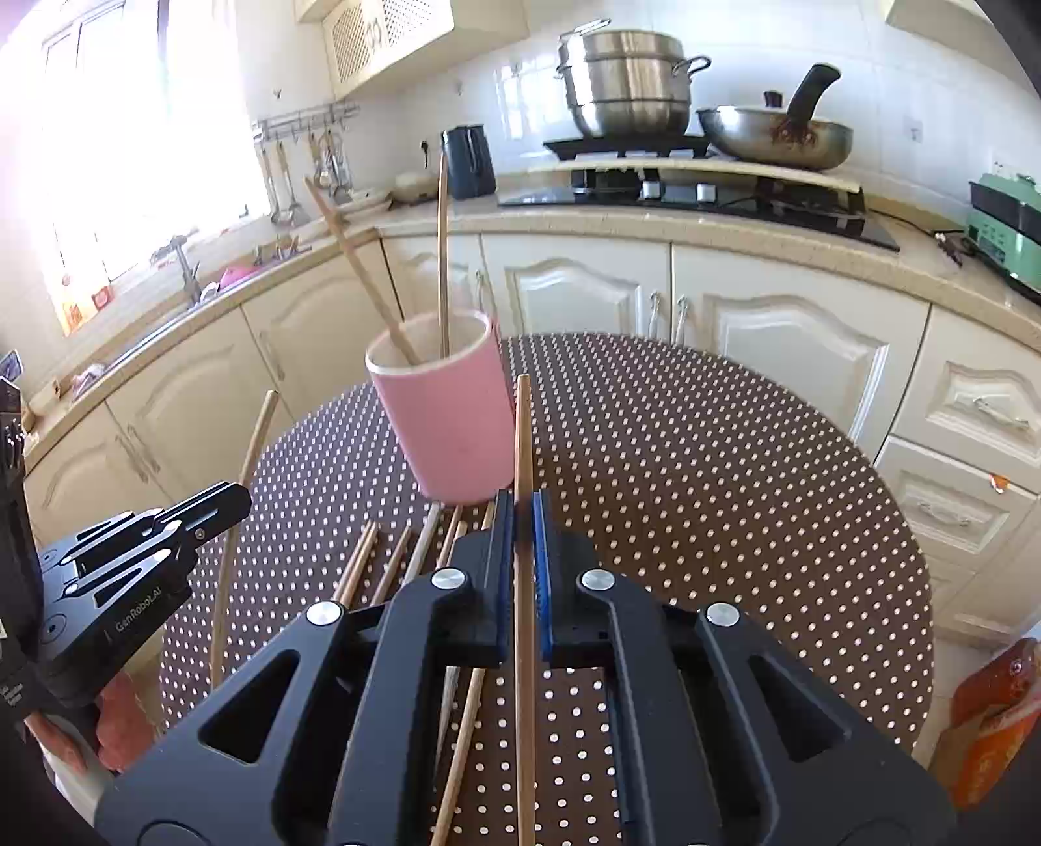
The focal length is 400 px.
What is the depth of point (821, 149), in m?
0.42
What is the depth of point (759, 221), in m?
0.48
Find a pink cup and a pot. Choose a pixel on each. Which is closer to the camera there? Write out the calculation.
Pink cup: at (449, 409), depth ≈ 22.8 cm
Pot: at (626, 81), depth ≈ 57.6 cm
Compare the depths: 22.8 < 57.6
Answer: pink cup
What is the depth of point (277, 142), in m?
1.08
